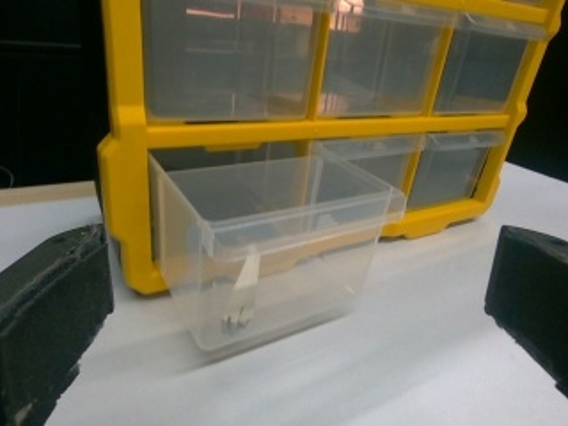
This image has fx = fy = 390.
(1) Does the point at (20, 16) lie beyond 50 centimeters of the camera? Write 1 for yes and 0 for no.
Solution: 1
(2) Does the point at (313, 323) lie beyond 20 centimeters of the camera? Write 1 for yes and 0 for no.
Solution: 1
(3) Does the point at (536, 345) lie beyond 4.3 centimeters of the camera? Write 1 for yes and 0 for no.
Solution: 1
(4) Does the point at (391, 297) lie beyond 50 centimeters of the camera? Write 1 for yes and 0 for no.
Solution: 0
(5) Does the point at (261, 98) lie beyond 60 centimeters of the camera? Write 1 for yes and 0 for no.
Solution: 0
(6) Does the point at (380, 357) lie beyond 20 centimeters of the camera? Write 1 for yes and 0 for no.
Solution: 1
